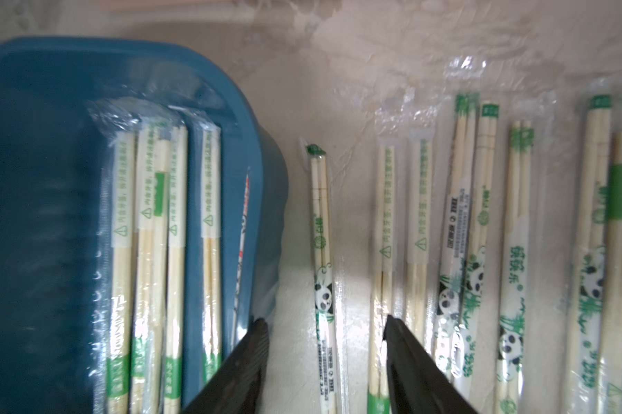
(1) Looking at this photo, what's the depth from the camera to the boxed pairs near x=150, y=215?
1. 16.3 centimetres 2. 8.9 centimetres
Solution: 1.
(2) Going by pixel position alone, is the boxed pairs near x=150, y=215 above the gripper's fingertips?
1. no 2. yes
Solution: 2.
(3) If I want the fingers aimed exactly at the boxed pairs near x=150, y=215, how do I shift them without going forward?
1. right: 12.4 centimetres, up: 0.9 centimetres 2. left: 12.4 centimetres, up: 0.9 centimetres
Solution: 2.
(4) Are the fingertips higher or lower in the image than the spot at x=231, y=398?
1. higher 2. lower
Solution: 1.
